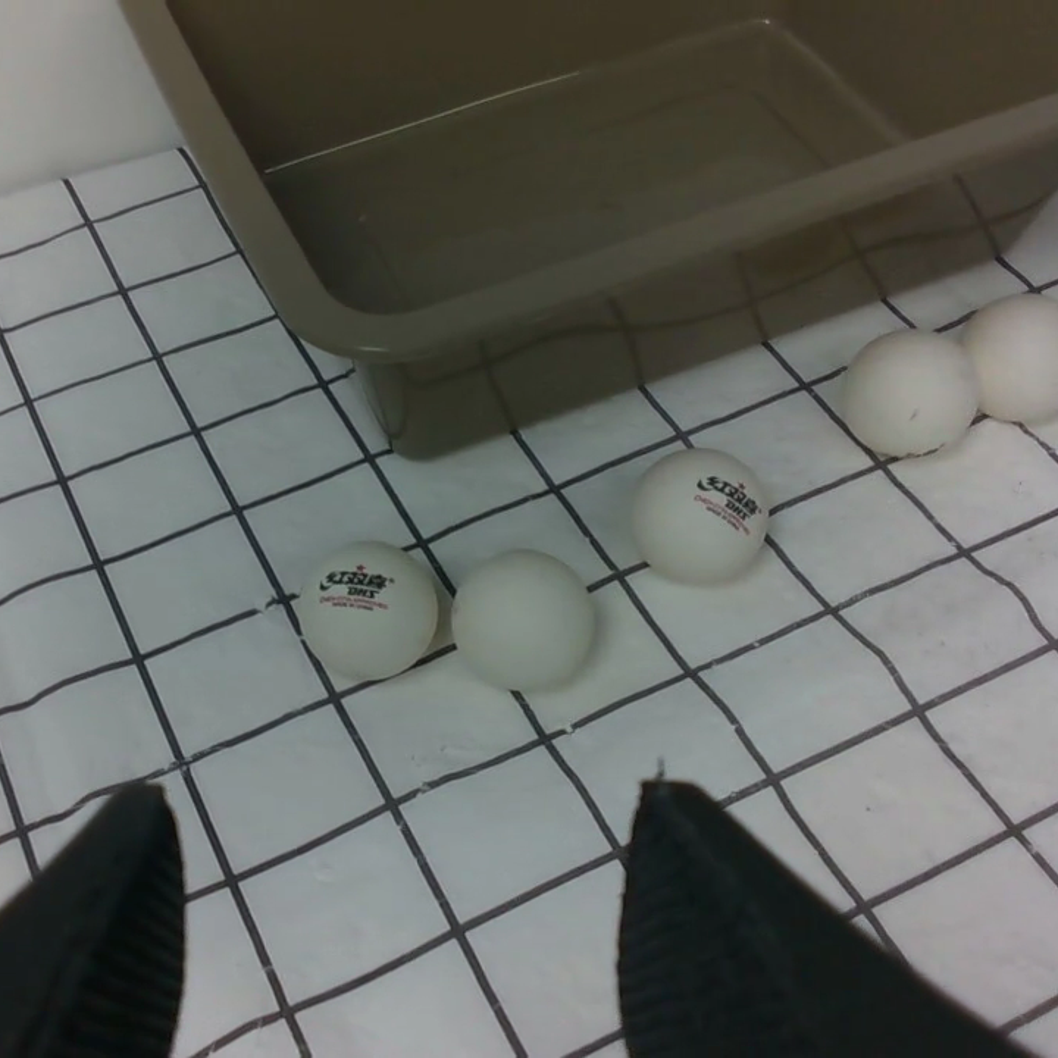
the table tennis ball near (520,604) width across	3.9 centimetres
